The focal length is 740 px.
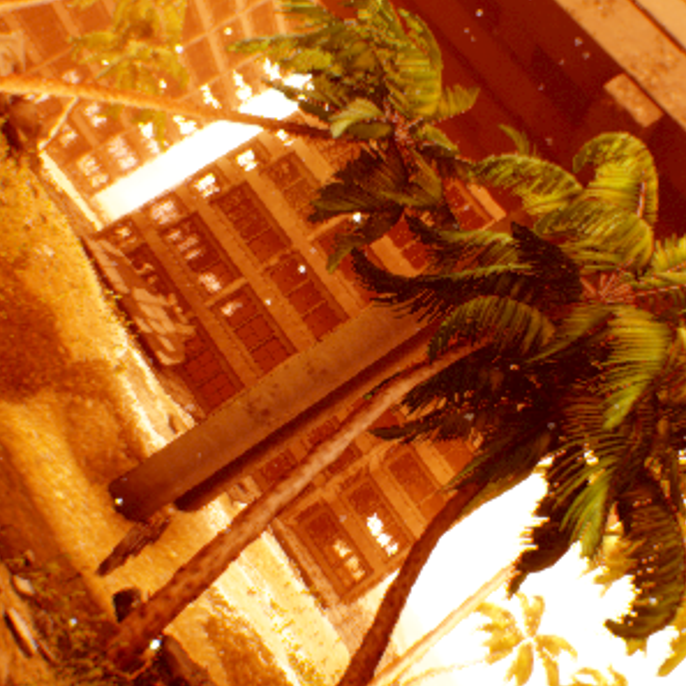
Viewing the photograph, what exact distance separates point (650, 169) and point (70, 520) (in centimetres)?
1404

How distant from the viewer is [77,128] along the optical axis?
190ft

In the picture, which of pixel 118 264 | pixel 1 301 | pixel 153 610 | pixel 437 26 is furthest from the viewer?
pixel 118 264

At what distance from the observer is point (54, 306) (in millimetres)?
21245

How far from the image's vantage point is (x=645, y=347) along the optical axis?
1075cm

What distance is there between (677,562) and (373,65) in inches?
409

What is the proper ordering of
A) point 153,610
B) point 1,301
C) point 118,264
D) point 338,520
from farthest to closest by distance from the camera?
point 338,520, point 118,264, point 1,301, point 153,610

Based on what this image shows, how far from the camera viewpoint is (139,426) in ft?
78.5

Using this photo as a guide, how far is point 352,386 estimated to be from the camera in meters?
24.1

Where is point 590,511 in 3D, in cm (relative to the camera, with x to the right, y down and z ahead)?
(312, 212, 913)

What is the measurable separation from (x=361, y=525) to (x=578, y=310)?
32972 mm

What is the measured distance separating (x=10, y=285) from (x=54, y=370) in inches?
112

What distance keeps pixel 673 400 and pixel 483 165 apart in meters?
5.17

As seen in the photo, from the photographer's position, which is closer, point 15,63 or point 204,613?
point 204,613

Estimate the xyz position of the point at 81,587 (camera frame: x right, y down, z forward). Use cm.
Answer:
(-493, 466, 1435)

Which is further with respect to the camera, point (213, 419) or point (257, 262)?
point (257, 262)

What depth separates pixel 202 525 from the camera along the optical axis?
24096 mm

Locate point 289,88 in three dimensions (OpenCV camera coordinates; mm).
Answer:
(-1018, -5022, 14675)

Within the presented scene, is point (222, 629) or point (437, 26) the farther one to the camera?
point (437, 26)

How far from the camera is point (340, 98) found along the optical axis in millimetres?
15028

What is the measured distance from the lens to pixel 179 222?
3848 centimetres

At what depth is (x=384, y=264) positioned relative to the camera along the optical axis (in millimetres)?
36880

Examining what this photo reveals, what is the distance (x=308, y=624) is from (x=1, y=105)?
20.1 m
